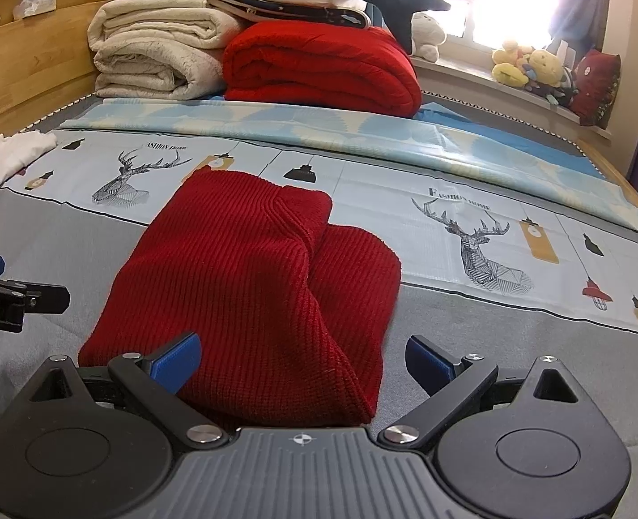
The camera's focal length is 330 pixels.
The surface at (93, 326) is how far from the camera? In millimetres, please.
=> 306 mm
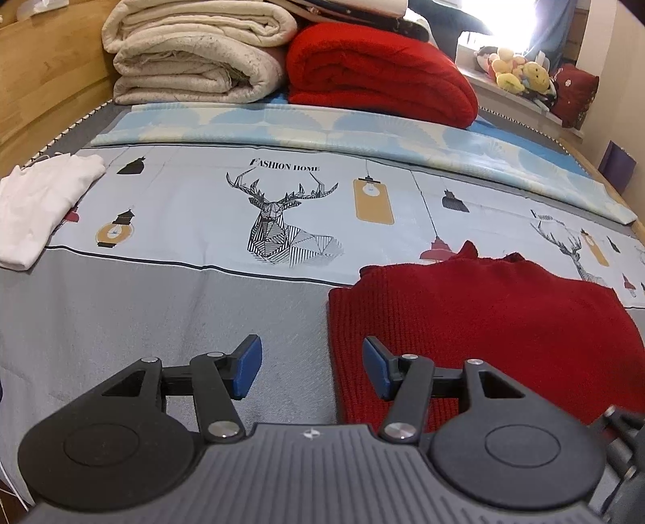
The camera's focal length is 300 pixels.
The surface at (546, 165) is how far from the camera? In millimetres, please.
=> 769 mm
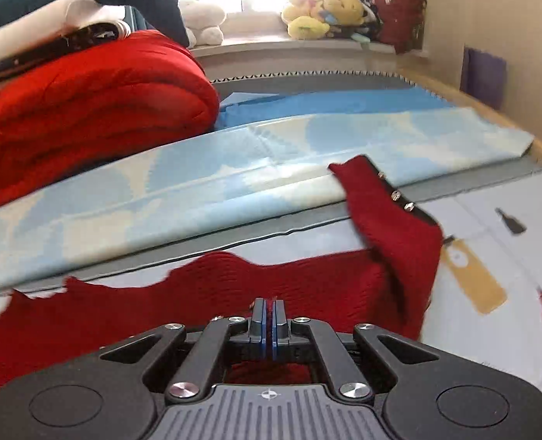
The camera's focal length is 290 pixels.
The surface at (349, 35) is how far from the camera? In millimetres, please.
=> 1023 mm
